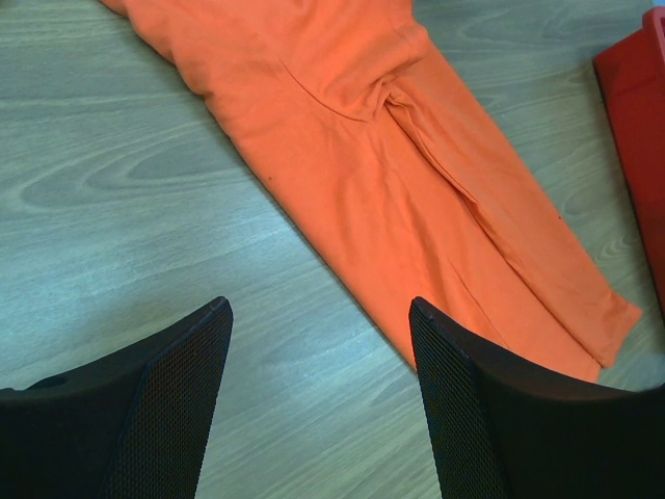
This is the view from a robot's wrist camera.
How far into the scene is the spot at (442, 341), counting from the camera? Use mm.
I'd estimate 106 millimeters.

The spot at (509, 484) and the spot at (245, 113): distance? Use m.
Straight line: 0.265 meters.

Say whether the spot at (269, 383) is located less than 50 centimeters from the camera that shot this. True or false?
True.

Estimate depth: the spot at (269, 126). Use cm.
Approximately 28.9 centimeters.

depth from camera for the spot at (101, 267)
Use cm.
Its depth is about 24.2 centimeters.

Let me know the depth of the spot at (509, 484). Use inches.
2.7 inches from the camera.

